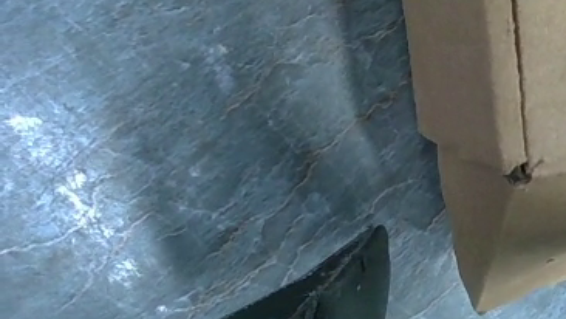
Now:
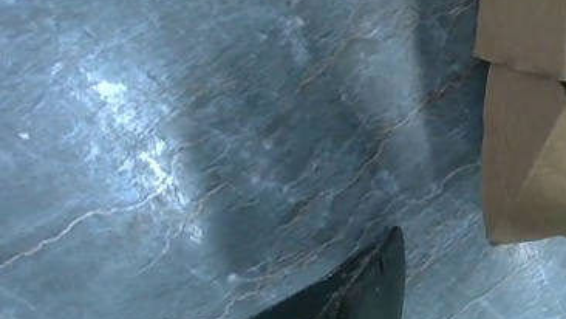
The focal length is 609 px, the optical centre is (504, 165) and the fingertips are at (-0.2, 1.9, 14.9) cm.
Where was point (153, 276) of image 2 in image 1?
[76, 312]
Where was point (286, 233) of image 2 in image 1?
[217, 260]
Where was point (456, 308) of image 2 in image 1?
out of view
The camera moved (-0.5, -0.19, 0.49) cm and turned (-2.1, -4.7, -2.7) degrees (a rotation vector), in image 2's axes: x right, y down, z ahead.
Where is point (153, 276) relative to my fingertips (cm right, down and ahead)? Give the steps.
In image 1: (76, 312)
Lens distortion: small
Without the rotation = (76, 312) rotated by (2.1, 4.7, 2.7) degrees = (144, 264)
Shift in y = 264 - 276 = -12 px
Pixels from centre = 264 - 165 = 99 px
Depth = (focal length · move down - pixels from centre · move ahead) / shift = (609 · (-0.19) - 99 · 0.49) / (-12) = (-115.71 - 48.51) / (-12) = -164.22 / (-12) = 13.7 cm
Right of the camera = (x - centre x) · depth / focal length = (153 - 504) · 13.7 / 609 = -7.9 cm
Down from the camera = (y - centre y) · depth / focal length = (276 - 165) · 13.7 / 609 = 2.5 cm
From the fingertips = (right, down, depth) - fingertips = (-7.9, 2.5, 13.7) - (-0.2, 1.9, 14.9) = (-7.7, 0.6, -1.2) cm
Between the fingers? no
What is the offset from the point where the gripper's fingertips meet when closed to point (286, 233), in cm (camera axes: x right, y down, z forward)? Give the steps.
In image 1: (217, 260)
Lens distortion: small, but the shift is too small to rely on once the turn is undone
Estimated depth ≈ 14.2 cm
Right of the camera = (x - centre x) · depth / focal length = (286 - 504) · 14.2 / 609 = -5.1 cm
Down from the camera = (y - centre y) · depth / focal length = (233 - 165) · 14.2 / 609 = 1.6 cm
From the fingertips = (right, down, depth) - fingertips = (-5.1, 1.6, 14.2) - (-0.2, 1.9, 14.9) = (-4.9, -0.3, -0.7) cm
Between the fingers? maybe
